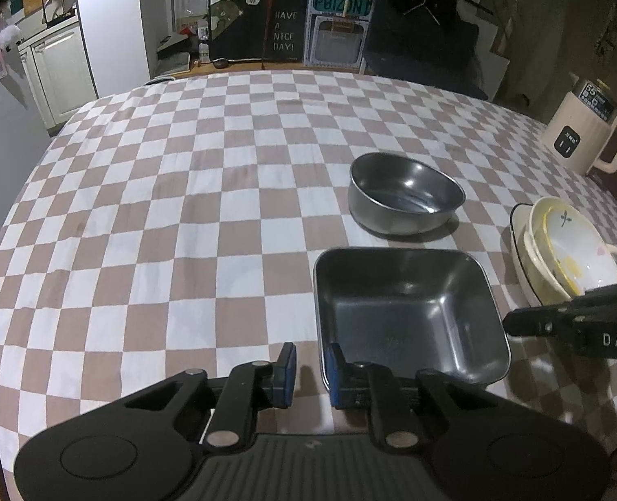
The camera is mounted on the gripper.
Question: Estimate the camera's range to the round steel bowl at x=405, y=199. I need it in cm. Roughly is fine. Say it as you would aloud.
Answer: Thirty-one centimetres.

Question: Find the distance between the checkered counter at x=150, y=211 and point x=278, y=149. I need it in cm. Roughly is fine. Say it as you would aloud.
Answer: Sixteen centimetres.

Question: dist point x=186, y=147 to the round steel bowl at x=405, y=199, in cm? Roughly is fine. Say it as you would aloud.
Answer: Twenty-six centimetres.

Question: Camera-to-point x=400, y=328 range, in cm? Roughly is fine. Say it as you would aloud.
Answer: Twenty-two centimetres.

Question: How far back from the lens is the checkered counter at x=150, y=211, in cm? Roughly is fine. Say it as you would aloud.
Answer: Twenty-seven centimetres.

